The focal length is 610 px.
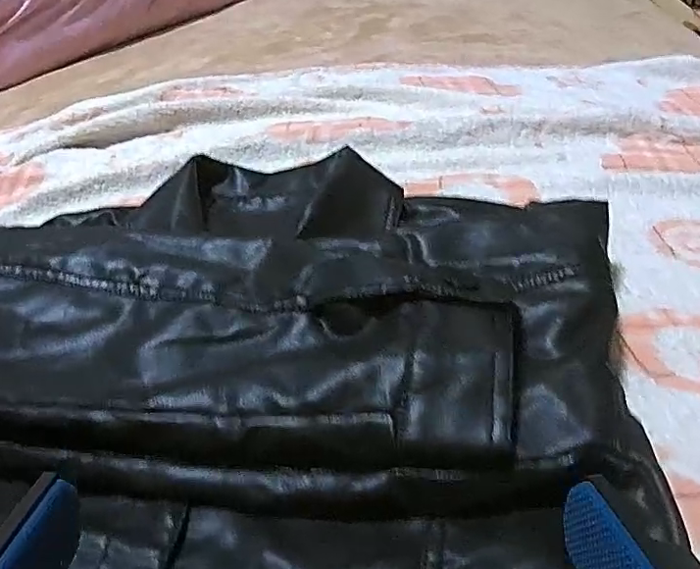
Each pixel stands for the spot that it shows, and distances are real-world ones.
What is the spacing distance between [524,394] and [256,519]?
0.410 ft

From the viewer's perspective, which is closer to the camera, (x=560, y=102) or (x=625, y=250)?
(x=625, y=250)

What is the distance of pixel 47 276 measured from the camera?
1.081 feet

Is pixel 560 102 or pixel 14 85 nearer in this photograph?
pixel 560 102

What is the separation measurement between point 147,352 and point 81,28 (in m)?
0.901

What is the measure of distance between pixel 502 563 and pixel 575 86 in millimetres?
558

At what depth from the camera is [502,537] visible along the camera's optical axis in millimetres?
218

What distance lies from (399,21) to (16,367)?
81.0 centimetres

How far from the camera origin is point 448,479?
0.227 m

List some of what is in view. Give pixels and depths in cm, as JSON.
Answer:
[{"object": "black leather jacket", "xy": [228, 357], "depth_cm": 27.8}]

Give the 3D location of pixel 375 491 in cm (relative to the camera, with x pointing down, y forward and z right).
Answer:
(8.3, 23.1, 1.0)

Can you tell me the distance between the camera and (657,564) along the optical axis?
0.256 ft

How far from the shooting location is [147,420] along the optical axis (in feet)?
0.799

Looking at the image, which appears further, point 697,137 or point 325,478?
point 697,137

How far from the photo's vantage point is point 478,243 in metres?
0.321

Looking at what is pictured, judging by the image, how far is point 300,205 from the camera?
41.0 cm

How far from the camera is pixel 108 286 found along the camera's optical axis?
0.323 metres

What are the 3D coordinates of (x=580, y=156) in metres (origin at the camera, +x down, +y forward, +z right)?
(-0.108, 0.469, 0.194)
